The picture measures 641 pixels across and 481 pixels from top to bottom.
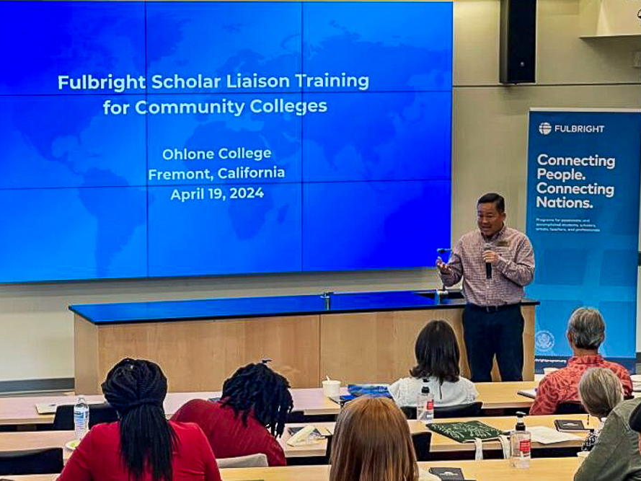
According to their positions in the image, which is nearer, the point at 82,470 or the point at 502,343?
the point at 82,470

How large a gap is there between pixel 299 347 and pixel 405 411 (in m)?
2.22

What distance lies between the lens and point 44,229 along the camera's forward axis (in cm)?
927

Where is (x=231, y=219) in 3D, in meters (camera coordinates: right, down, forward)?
(-0.74, -0.17, 9.67)

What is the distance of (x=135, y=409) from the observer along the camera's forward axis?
386 centimetres

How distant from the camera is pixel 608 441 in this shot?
4.00 meters

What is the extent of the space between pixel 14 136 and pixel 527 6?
446 cm

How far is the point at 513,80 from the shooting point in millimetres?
10111

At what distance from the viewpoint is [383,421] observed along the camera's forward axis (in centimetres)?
336

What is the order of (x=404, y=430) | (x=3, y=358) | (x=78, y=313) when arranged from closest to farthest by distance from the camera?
(x=404, y=430) < (x=78, y=313) < (x=3, y=358)

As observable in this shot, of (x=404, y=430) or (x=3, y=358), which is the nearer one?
(x=404, y=430)

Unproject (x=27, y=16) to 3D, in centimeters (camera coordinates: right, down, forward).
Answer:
(-229, -175, 913)

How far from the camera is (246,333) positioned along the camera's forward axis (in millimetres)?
7914

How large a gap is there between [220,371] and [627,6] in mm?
4928

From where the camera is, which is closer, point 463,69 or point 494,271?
point 494,271

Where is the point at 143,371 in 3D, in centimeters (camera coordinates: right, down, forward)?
(-59, 44, 390)

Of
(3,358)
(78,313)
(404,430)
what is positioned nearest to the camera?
(404,430)

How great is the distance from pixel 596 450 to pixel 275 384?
1.33 meters

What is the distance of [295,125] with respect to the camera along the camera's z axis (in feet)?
32.0

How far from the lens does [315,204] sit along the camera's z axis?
9830mm

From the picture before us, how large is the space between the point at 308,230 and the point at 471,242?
2053mm

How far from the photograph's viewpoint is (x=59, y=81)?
9.23 metres

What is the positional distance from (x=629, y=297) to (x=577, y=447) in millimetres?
5314
